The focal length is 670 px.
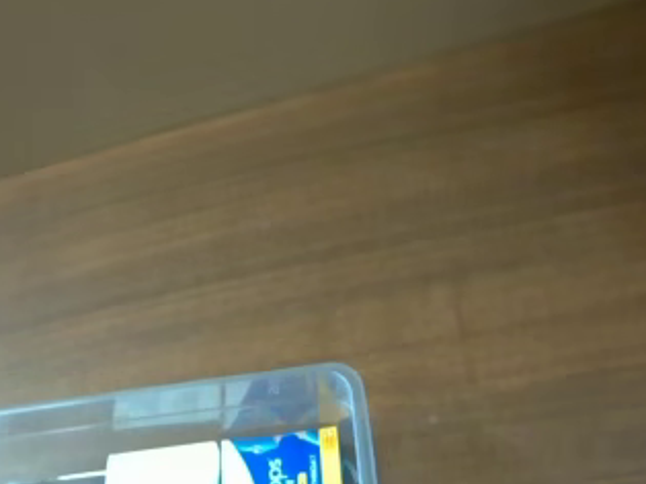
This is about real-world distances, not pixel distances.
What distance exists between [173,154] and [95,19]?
15.5 centimetres

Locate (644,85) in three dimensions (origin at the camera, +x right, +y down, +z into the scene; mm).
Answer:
(291, -142, 640)

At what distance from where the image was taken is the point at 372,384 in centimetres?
49.3

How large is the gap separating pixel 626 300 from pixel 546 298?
0.177ft

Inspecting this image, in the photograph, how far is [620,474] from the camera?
16.56 inches

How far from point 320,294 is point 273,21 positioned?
290 mm

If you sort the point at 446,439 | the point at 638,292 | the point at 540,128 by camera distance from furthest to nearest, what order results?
the point at 540,128 → the point at 638,292 → the point at 446,439

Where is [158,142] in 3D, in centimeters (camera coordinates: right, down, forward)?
(-18.4, -11.0, 73.5)

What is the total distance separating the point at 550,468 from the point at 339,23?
46.3 cm

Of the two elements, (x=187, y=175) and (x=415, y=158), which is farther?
(x=187, y=175)

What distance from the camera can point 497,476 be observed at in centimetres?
43.3

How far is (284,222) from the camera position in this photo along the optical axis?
617mm

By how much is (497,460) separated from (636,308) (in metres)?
0.155

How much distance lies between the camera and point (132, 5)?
24.89 inches

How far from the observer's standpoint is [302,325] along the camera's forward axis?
539mm

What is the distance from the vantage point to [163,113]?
0.728m

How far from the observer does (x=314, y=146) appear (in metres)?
0.677

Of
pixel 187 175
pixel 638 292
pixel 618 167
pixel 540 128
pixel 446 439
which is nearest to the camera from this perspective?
pixel 446 439

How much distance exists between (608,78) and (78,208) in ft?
1.767

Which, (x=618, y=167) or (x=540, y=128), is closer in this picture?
(x=618, y=167)

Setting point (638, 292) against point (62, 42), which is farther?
point (62, 42)

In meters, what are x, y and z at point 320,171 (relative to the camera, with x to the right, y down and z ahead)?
(-0.004, -0.068, 0.651)

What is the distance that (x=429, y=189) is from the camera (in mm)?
609
